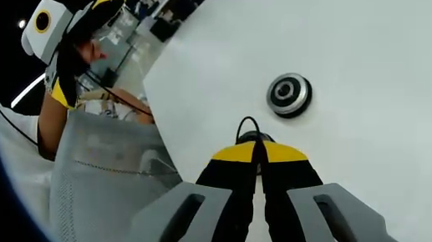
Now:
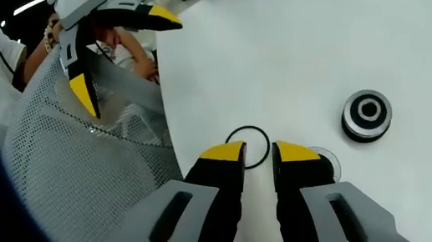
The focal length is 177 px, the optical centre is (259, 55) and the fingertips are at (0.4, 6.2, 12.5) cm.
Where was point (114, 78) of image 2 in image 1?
[123, 129]
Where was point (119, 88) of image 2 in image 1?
[129, 135]
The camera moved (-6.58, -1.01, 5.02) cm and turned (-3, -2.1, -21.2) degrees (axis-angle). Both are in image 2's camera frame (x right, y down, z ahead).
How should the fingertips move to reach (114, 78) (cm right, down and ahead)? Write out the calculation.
Match in image 1: (123, 129)
Lens distortion: too large to triangulate
Depth ≈ 19.6 cm
Right of the camera ≈ -21.4 cm
Down from the camera ≈ 3.3 cm
From the fingertips = (right, down, depth) - fingertips = (-21.4, 3.3, 19.6) - (0.4, 6.2, 12.5) = (-21.8, -2.9, 7.1) cm
Would closing now pinch that exact spot? no
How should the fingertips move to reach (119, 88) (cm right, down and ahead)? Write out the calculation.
Match in image 1: (129, 135)
Lens distortion: too large to triangulate
Depth ≈ 20.2 cm
Right of the camera ≈ -21.0 cm
Down from the camera ≈ 4.9 cm
From the fingertips = (right, down, depth) - fingertips = (-21.0, 4.9, 20.2) - (0.4, 6.2, 12.5) = (-21.4, -1.3, 7.7) cm
Would closing now pinch that exact spot? no
